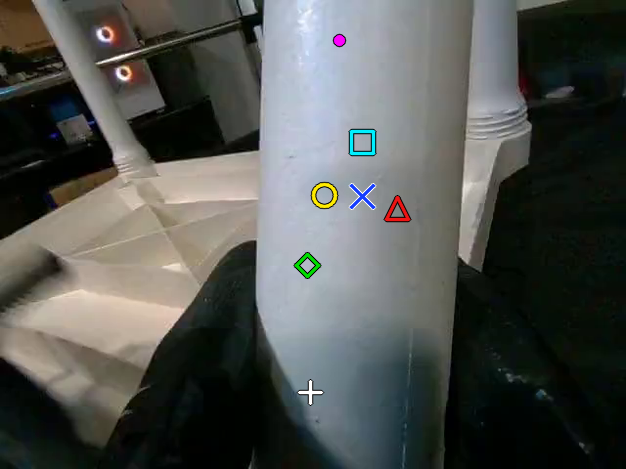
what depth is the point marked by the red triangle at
6.3 centimeters.
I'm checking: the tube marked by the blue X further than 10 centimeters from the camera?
No.
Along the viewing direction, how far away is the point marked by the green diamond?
6.5 centimeters.
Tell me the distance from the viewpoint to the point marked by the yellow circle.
6.3 centimeters.
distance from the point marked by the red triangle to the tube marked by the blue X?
0.6 centimeters.
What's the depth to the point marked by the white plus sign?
6.6 centimeters.
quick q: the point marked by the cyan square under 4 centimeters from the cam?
No.
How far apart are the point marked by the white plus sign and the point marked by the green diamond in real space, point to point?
2.2 centimeters.
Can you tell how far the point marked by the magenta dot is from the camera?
6.1 centimeters.
